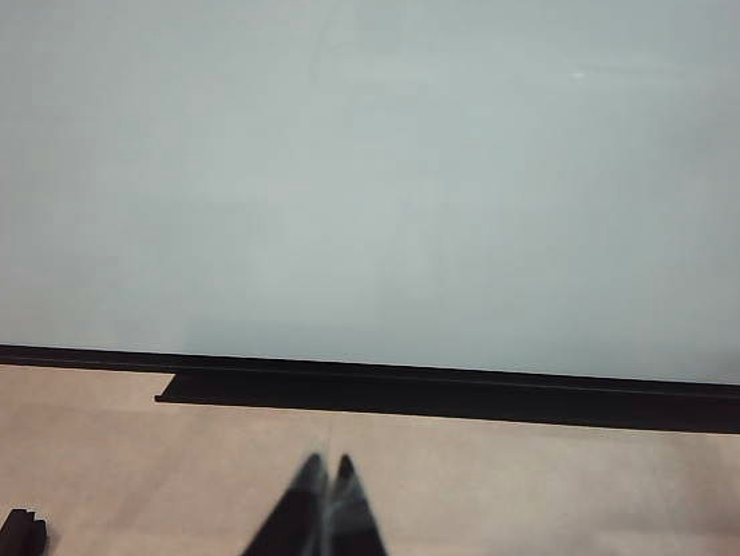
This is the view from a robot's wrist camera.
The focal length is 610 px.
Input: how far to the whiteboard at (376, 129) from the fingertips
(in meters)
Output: Roughly 0.45 m.
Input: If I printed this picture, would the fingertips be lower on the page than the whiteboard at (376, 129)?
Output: Yes.
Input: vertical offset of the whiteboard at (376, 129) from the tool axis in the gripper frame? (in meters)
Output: 0.09 m down.
